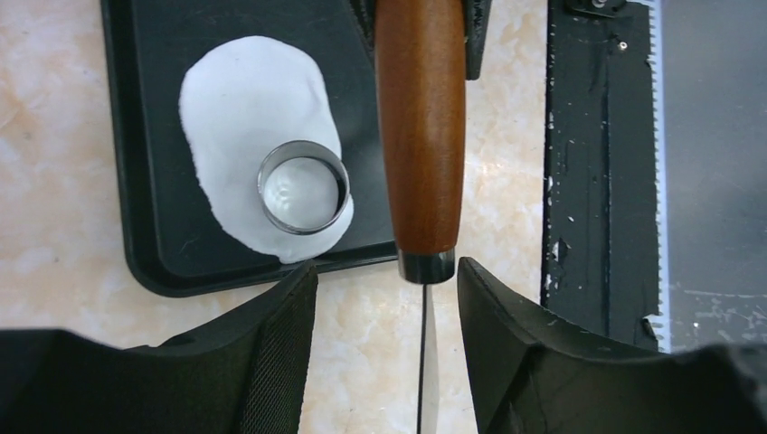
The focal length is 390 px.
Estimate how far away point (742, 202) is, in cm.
40.4
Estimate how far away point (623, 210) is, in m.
0.379
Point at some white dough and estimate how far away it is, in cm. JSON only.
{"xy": [254, 106], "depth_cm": 32.9}
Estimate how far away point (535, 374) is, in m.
0.073
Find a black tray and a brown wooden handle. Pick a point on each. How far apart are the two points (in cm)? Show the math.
Black tray: at (187, 261), depth ≈ 30.9 cm
Brown wooden handle: at (419, 24), depth ≈ 9.8 cm
Offset across the image ≈ 18.8 cm
Depth offset = 30.9 - 9.8 = 21.1 cm
Straight-line distance = √(offset across the image² + depth offset²) = √(18.8² + 21.1²) = 28.3 cm
